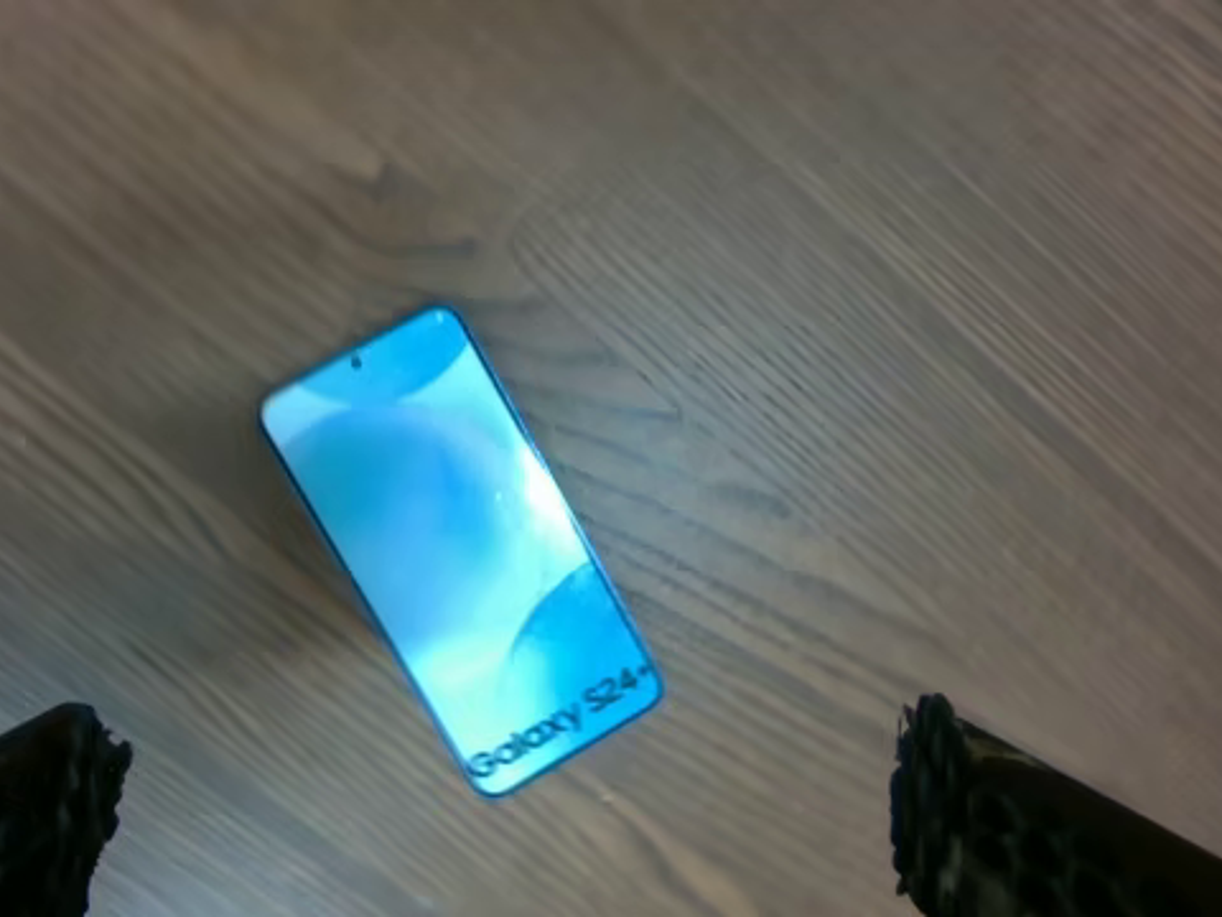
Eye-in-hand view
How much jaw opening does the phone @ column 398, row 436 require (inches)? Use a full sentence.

Side to side, the width of the phone @ column 398, row 436 is about 3.0 inches.

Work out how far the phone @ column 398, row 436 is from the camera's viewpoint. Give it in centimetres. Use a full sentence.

The camera is separated from the phone @ column 398, row 436 by 27.5 centimetres.

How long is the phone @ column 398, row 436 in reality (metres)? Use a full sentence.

In the real world, the longest dimension of the phone @ column 398, row 436 is about 0.157 metres.

